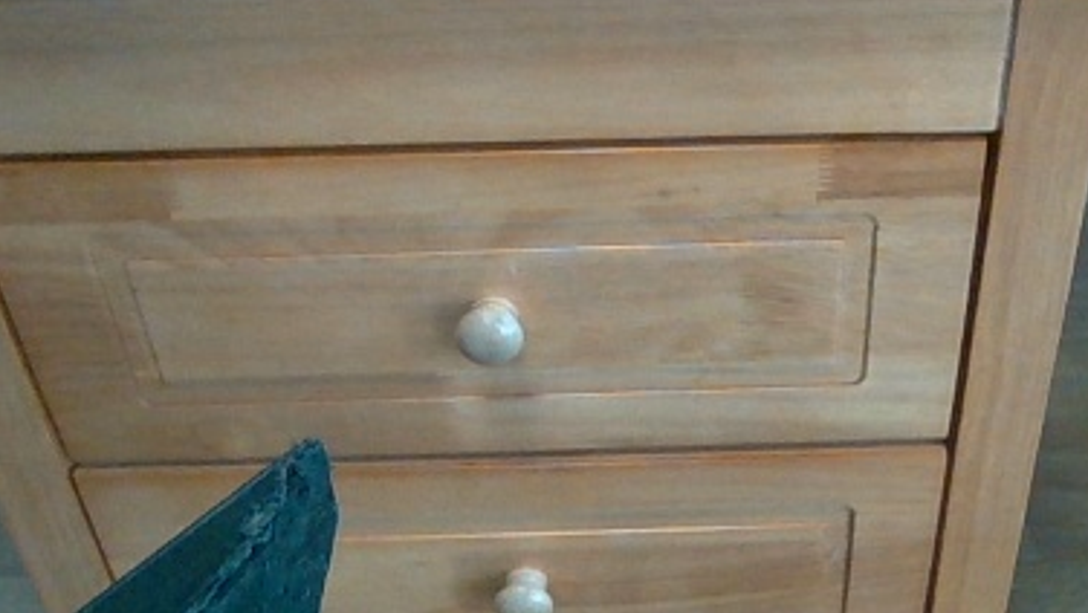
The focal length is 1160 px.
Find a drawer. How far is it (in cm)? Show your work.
Pixel: (224, 307)
Opposite edges: (10, 313), (964, 291)
Size in pixels = √((964 − 10)² + (313 − 291)²) = 954 px
True size ≈ 36.9 cm
Distance = focal length × true size ÷ size in pixels = 1160 × 36.9 ÷ 954 = 44.9 cm
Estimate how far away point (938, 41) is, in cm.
39.3
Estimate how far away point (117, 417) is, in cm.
47.0
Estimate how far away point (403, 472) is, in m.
0.489
